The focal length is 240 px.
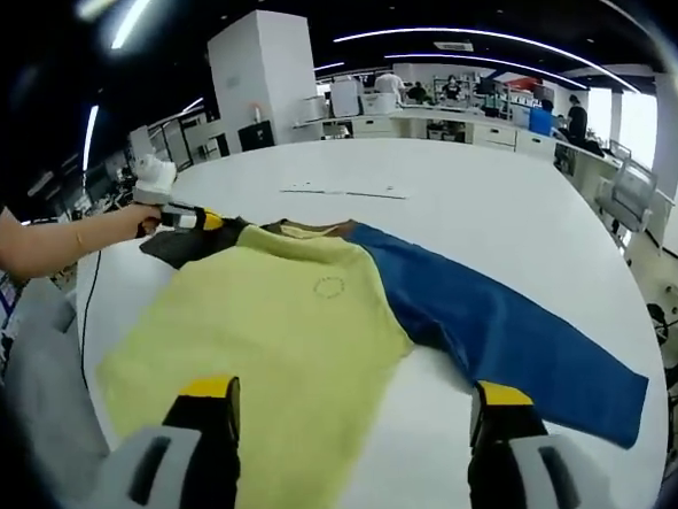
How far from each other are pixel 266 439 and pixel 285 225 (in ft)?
1.030

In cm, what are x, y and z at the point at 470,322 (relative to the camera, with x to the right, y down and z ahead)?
(11.9, 6.0, 18.9)

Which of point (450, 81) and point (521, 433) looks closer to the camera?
point (521, 433)

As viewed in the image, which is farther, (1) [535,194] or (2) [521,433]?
(1) [535,194]

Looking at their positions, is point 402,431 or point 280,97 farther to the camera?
point 280,97

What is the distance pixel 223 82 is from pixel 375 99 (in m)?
2.057

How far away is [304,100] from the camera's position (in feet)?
7.426

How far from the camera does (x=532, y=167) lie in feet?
1.799

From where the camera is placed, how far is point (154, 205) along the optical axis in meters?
0.292

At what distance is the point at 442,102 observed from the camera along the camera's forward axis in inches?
172.01

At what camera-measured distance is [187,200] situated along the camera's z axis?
2.294 feet

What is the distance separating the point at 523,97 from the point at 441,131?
2.270 m

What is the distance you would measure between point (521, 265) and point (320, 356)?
25.6 centimetres

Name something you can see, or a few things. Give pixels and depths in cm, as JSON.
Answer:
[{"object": "dark sleeve", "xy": [191, 241], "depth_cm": 41.7}, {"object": "garment", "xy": [282, 342], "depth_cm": 20.8}]

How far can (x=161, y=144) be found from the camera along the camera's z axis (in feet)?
14.526

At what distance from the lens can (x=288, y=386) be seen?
0.171 m

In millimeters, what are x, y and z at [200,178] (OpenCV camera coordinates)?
(-656, -365, 973)

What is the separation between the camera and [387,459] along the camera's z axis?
0.116m
